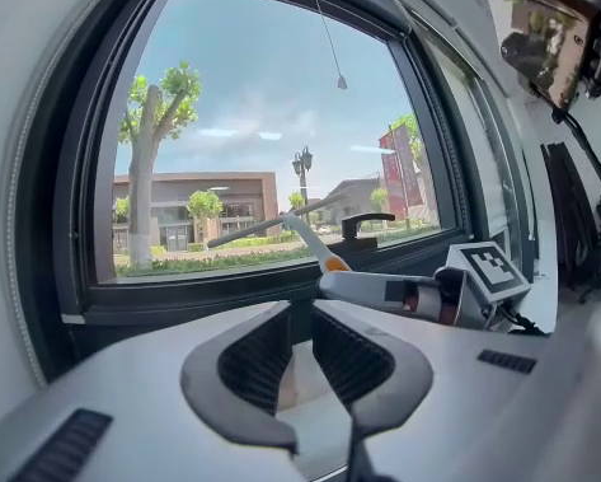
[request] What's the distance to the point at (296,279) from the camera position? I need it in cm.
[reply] About 26.1 cm
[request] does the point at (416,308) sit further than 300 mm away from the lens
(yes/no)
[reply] No
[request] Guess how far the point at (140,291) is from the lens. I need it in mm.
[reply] About 189 mm
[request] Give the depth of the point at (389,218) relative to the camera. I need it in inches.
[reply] About 14.6 in
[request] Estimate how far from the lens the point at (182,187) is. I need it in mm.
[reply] About 266 mm
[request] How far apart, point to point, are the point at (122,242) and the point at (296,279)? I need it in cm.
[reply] About 26.2 cm
